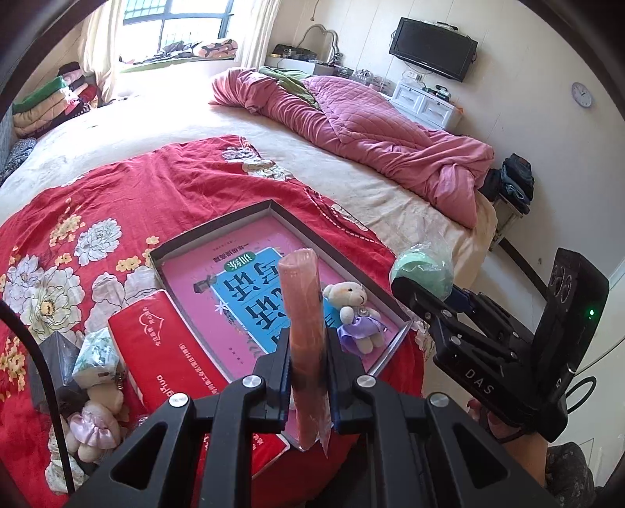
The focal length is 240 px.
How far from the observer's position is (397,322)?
1.059 feet

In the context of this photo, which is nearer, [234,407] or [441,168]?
[234,407]

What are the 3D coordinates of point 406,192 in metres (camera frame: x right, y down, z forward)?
(0.274, -0.230, 0.617)

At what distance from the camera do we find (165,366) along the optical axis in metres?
0.151

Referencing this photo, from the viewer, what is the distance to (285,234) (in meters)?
0.389

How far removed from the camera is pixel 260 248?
35.8 centimetres

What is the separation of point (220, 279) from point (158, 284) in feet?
0.297

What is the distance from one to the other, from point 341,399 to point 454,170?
77.6 cm

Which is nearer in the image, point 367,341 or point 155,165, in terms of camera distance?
point 367,341

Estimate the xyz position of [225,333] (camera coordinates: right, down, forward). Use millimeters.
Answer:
(-100, 70, 264)

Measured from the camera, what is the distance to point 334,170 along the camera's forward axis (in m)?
0.599

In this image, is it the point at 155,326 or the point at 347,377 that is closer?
the point at 347,377

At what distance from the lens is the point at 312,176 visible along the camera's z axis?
552mm

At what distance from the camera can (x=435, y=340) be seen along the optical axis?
0.422ft

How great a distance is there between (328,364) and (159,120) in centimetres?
103.5

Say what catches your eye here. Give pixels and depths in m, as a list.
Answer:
- tray (195, 265): 0.308 m
- small teddy (356, 317): 0.289 m
- pink quilt (391, 149): 0.636 m
- cream bed (164, 121): 0.649 m
- red tissue pack (168, 352): 0.160 m
- red floral blanket (164, 184): 0.412 m

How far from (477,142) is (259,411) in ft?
3.418

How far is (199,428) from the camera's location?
0.061 m
